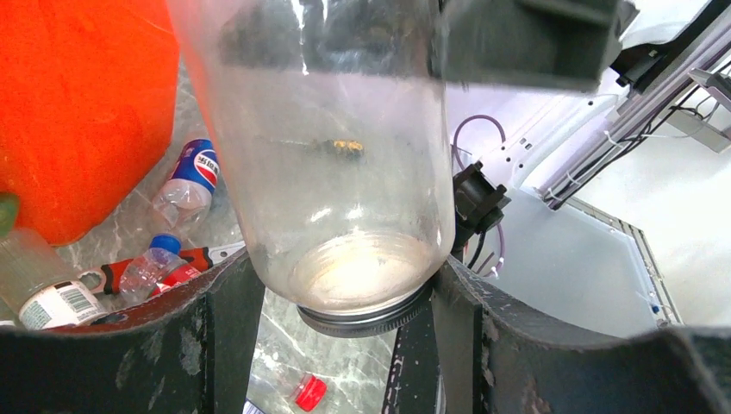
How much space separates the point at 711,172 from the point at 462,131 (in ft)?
1.888

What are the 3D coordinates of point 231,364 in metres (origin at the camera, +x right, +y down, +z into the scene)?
(-0.037, 0.044, 0.104)

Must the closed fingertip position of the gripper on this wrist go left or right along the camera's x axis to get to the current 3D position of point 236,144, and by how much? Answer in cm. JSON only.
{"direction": "left", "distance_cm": 2.9}

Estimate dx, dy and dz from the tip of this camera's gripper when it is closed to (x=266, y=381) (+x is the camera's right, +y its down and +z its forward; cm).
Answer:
(-9.8, 16.5, 24.4)

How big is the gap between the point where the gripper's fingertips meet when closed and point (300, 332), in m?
0.326

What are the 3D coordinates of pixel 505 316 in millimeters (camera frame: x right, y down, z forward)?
(30, 23, 79)

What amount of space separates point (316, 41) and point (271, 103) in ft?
0.060

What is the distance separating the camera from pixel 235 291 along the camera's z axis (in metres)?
0.107

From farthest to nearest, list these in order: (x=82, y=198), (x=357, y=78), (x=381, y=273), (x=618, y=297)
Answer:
(x=618, y=297)
(x=82, y=198)
(x=381, y=273)
(x=357, y=78)

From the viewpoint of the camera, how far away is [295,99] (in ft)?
0.298

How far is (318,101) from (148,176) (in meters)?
0.500

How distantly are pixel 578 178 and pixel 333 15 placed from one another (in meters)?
0.828

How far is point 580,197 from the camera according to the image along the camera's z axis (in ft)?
3.020

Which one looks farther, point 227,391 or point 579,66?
point 579,66

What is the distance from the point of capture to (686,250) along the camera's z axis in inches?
38.21

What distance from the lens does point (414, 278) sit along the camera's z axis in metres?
0.115

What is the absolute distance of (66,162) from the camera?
1.104 ft

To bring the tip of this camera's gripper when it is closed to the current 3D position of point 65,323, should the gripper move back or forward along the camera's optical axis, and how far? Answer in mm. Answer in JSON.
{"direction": "forward", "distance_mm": 167}

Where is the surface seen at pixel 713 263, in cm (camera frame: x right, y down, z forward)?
(94.3, 14.6, 99.6)

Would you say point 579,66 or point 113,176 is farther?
point 113,176

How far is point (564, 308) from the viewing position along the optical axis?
0.638 meters

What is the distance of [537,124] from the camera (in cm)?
48.7

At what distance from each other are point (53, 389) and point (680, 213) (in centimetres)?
118.9

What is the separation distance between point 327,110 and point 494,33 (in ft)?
0.159

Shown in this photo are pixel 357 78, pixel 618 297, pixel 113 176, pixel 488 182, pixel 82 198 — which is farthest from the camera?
pixel 618 297

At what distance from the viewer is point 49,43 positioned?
257 millimetres

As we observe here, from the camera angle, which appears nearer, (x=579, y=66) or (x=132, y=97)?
(x=579, y=66)
